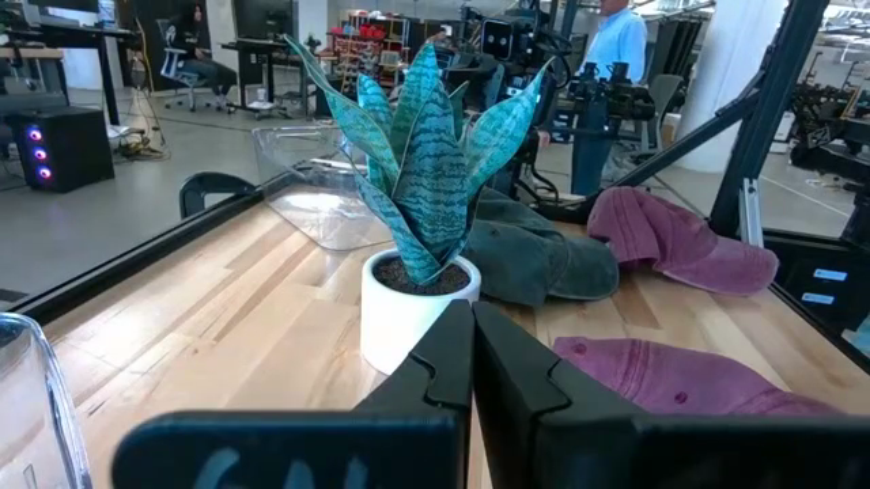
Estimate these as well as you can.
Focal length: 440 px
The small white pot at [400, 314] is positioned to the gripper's left.
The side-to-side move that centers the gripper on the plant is 1.5 centimetres to the left.
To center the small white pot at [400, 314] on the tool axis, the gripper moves 4.0 centimetres to the left and 10.9 centimetres down.
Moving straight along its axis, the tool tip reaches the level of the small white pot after 20.6 centimetres.
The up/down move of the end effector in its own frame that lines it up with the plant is 0.9 centimetres up.
